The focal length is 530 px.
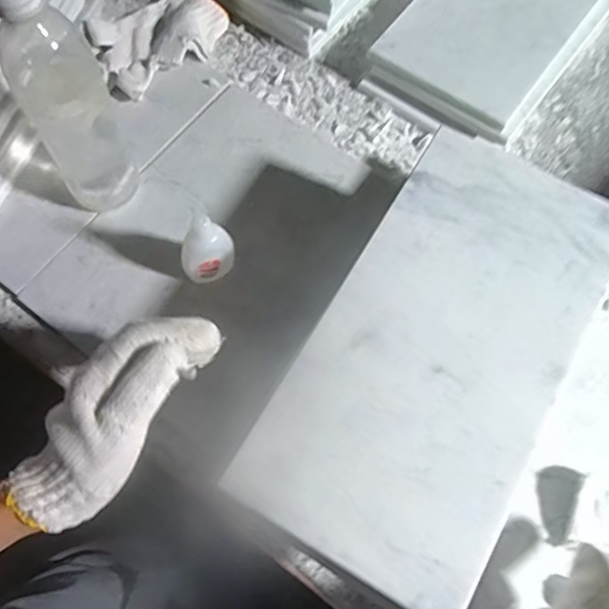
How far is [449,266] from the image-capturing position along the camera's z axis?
1.200ft

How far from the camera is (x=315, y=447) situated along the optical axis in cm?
31.1

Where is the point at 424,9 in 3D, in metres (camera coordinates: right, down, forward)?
(0.118, -0.294, 0.573)

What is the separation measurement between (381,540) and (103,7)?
0.594 metres

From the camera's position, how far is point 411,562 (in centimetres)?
28.9

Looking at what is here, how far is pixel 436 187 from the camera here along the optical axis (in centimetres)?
39.2

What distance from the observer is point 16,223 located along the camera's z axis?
0.485 meters

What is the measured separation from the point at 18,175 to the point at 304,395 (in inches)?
14.79

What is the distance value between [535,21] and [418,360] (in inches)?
16.73

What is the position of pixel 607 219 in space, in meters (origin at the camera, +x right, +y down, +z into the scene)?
(0.208, -0.057, 0.391)

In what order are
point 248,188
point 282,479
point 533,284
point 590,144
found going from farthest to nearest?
point 590,144 > point 248,188 > point 533,284 > point 282,479

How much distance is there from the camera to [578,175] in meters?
0.555

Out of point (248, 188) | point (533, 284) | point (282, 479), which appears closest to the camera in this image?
point (282, 479)

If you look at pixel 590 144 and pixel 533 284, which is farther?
pixel 590 144

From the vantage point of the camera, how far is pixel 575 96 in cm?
59.7

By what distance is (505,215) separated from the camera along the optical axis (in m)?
0.386

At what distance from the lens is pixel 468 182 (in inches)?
15.59

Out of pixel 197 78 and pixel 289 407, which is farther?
pixel 197 78

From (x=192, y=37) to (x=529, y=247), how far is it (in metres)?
0.392

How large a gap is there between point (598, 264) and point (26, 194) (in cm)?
48.2

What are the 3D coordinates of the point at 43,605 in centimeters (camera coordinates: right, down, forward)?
(-21.6, 25.0, 40.2)

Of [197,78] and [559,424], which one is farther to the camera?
[197,78]

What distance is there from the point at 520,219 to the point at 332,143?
0.227 meters
